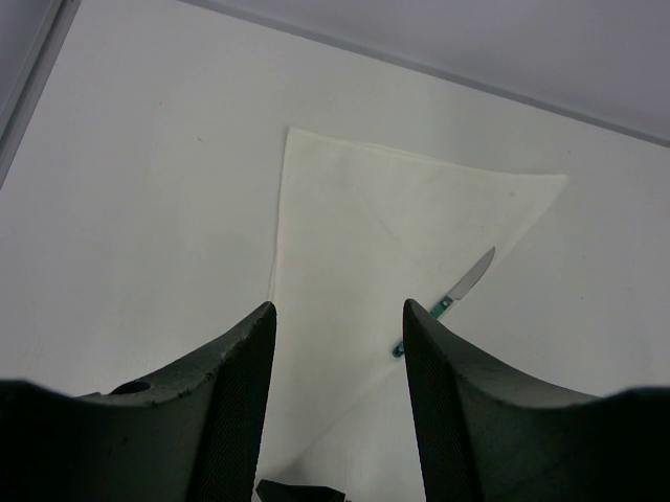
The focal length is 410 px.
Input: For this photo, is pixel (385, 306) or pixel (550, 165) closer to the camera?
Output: pixel (385, 306)
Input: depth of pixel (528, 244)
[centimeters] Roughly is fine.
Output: 64
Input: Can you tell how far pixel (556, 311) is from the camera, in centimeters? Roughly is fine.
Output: 61
